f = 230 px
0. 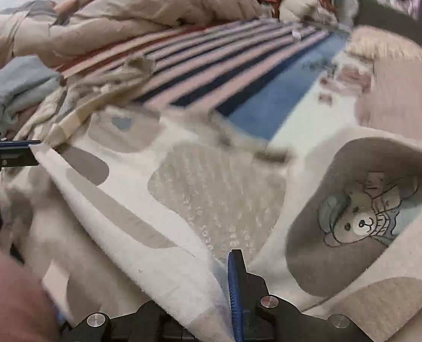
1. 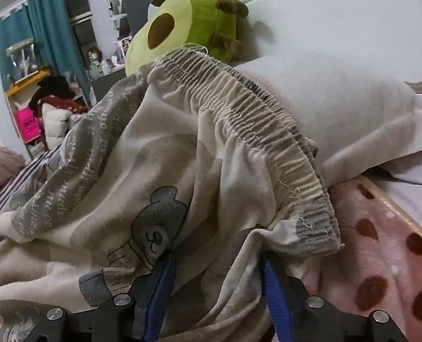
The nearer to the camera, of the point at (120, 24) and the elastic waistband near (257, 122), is the elastic waistband near (257, 122).
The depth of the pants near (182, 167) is 0.112 m.
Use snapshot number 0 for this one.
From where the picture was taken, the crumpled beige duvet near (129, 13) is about 0.669 m away.
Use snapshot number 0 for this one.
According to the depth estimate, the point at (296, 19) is 1.449 m from the camera.
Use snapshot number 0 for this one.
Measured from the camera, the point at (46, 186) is 0.208 m away.
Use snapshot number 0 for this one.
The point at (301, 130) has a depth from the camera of 0.281 m.
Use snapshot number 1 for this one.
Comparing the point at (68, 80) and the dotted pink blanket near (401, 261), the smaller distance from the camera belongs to the dotted pink blanket near (401, 261).
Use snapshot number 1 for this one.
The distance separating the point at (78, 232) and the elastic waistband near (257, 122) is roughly 0.104 m.
